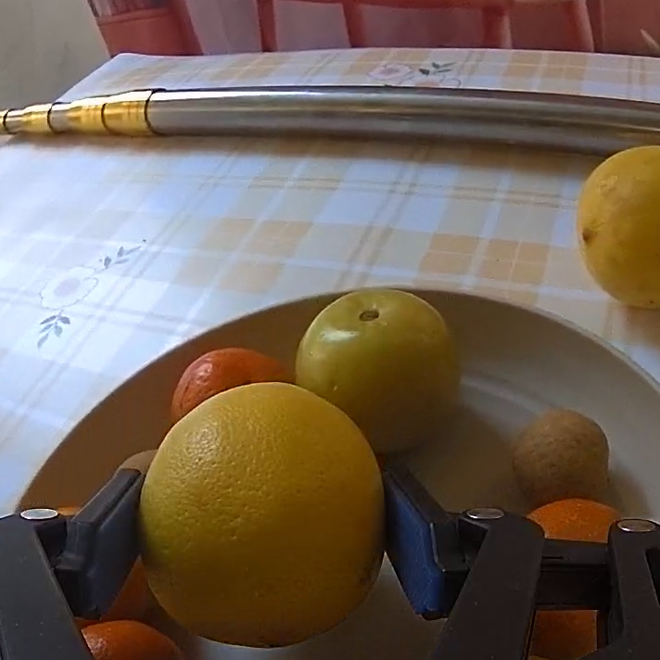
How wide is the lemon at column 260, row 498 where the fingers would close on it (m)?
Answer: Best guess: 0.04 m.
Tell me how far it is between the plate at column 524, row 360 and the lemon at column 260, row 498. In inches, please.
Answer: About 5 in, straight-line.
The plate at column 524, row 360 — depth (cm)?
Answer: 20 cm, roughly.
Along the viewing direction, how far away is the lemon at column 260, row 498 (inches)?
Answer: I'd estimate 5 in.
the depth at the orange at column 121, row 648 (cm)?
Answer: I'd say 15 cm.
